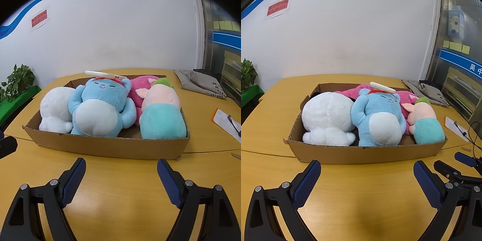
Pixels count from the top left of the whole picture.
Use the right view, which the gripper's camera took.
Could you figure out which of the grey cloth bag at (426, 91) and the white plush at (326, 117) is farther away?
The grey cloth bag.
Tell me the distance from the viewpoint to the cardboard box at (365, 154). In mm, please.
251 mm.
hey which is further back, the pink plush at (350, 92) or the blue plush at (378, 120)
The pink plush.
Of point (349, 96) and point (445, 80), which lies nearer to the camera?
Point (349, 96).
